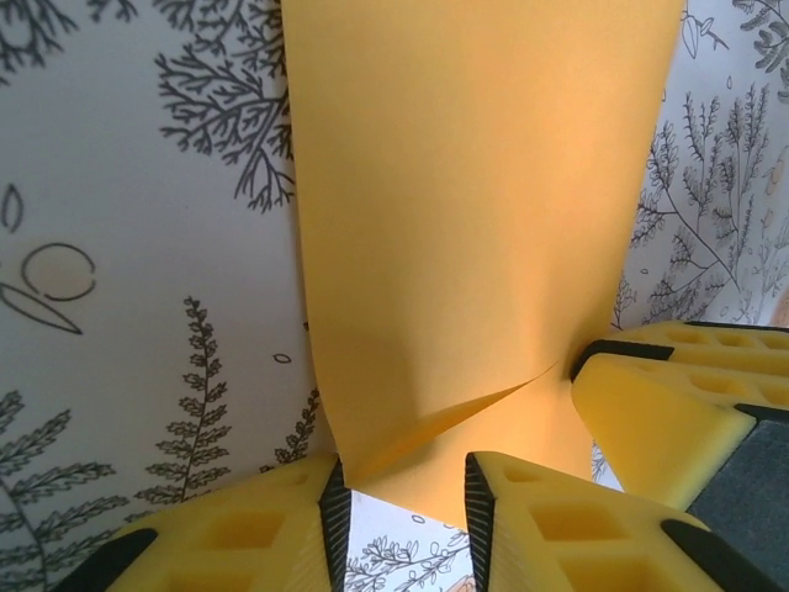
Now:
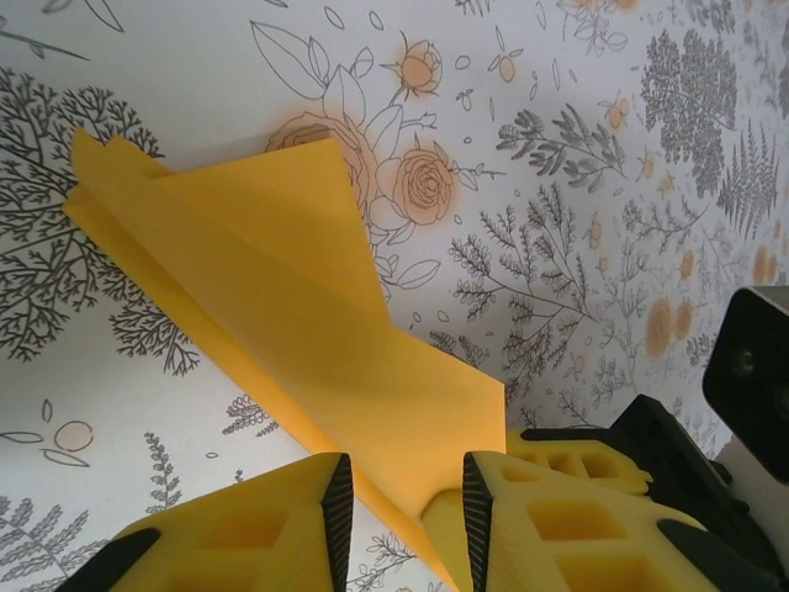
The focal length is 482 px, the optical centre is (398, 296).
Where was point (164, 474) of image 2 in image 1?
[206, 373]
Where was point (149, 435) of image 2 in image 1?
[192, 304]
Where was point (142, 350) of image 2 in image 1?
[204, 145]
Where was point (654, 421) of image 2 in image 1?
moved
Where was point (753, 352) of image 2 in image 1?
out of view
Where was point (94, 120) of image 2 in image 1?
out of view
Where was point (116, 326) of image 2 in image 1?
[169, 84]
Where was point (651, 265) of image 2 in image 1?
out of view
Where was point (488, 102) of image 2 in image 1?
out of view
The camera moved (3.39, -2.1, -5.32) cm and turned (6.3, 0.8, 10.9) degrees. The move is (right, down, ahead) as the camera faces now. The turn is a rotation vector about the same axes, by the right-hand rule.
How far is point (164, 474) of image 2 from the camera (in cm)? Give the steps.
In image 1: (206, 373)
Lens distortion: small
Corrected for the turn = (206, 373) rotated by (-6.3, -0.8, -10.9) degrees = (216, 466)
Parallax in x = 216 - 164 = 52 px
Pixels from centre = 216 - 398 = -182 px
Depth = (focal length * move right - pixels from centre * move ahead) / parallax = (482 * 3.39 - (-182) * (-5.32)) / 52 = (1633.98 - 968.24) / 52 = 665.74 / 52 = 12.8 cm
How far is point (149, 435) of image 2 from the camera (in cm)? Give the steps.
In image 1: (192, 304)
Lens distortion: small
Corrected for the turn = (192, 304) rotated by (-6.3, -0.8, -10.9) degrees = (192, 398)
Parallax in x = 192 - 149 = 43 px
Pixels from centre = 192 - 398 = -206 px
Depth = (focal length * move right - pixels from centre * move ahead) / parallax = (482 * 3.39 - (-206) * (-5.32)) / 43 = (1633.98 - 1095.92) / 43 = 538.06 / 43 = 12.5 cm
